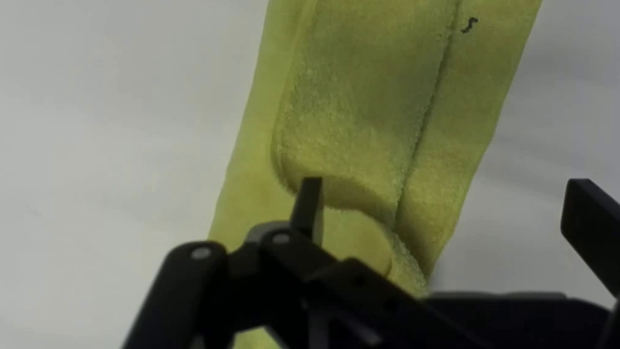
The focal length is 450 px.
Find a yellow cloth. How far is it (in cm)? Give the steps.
Location: (380, 86)
Opposite edges: (258, 55), (498, 114)
Apparent size = √((498 − 258)² + (114 − 55)²) = 247 px
Actual size ≈ 13.4 cm
Distance from the camera = focal length × actual size ÷ apparent size = 450 × 13.4 ÷ 247 = 24.4 cm
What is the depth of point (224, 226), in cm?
25.1
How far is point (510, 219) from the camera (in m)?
0.252
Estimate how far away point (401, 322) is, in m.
0.079
